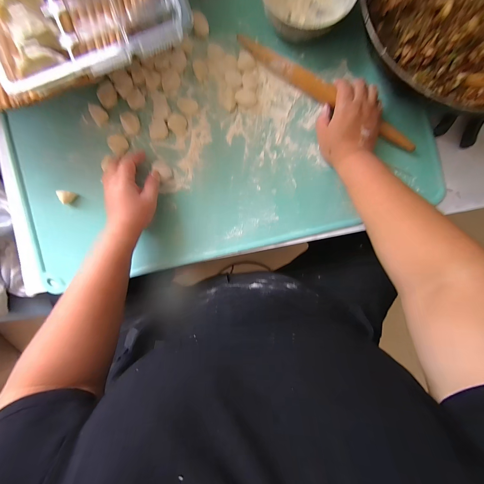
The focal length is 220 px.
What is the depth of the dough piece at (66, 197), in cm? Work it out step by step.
Opposite edges: (55, 193), (77, 197)
Physical size ≈ 3.8 cm
Size in pixels = sqrt((77 - 55)^2 + (197 - 193)^2) = 22 px
Distance from the camera = focal length * physical size / size in pixels = 220 * 3.8 / 22 = 38.0 cm
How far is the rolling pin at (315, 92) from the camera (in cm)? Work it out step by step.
Opposite edges: (240, 44), (411, 142)
Physical size ≈ 31.6 cm
Size in pixels = sqrt((411 - 240)^2 + (142 - 44)^2) = 197 px
Distance from the camera = focal length * physical size / size in pixels = 220 * 31.6 / 197 = 35.3 cm
